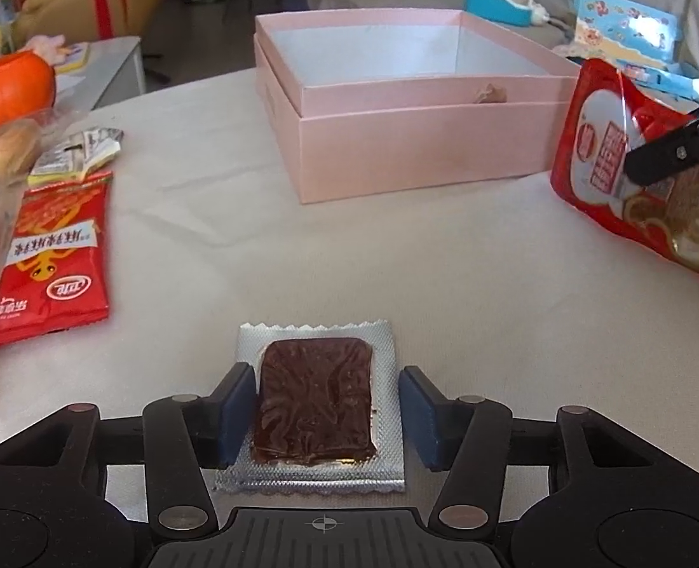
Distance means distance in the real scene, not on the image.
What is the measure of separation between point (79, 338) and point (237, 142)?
0.180m

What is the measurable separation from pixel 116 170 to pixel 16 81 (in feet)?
1.583

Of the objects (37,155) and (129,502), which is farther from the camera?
(37,155)

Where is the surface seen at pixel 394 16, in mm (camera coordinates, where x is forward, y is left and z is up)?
(373, -43, 236)

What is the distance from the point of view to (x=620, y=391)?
0.165 metres

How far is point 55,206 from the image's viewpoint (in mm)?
231

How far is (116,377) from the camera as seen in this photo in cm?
16.3

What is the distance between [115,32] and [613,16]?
1.759 m

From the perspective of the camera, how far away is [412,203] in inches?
9.99

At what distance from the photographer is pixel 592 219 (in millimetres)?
249

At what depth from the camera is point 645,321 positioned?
0.193 meters

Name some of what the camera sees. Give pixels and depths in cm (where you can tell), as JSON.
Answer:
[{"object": "red packet", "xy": [50, 264], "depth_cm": 19.4}, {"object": "pouch", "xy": [665, 189]}, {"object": "silver wrapper", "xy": [317, 405], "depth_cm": 15.5}, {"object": "orange pumpkin pot", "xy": [13, 90], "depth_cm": 53.4}]

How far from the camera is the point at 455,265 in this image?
0.218 metres

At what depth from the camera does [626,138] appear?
0.667 ft

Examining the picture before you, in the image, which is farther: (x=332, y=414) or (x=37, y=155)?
(x=37, y=155)

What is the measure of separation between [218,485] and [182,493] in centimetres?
7.6

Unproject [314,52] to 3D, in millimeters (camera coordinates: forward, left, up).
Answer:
(375, 29, 199)

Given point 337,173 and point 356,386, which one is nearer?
point 356,386
